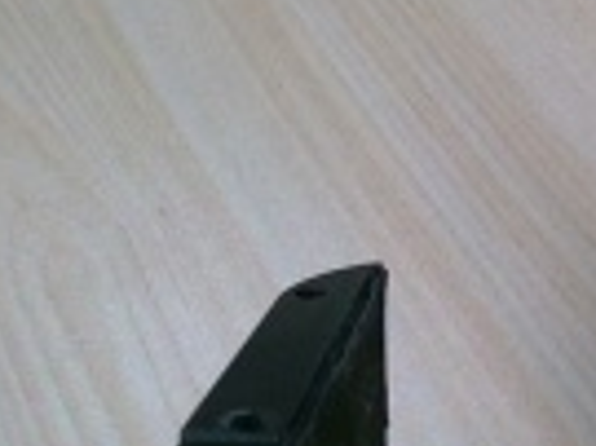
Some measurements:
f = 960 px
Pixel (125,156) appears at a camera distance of 20.8 centimeters.
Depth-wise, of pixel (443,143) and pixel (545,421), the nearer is pixel (545,421).
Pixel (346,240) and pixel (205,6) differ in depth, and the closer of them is pixel (346,240).
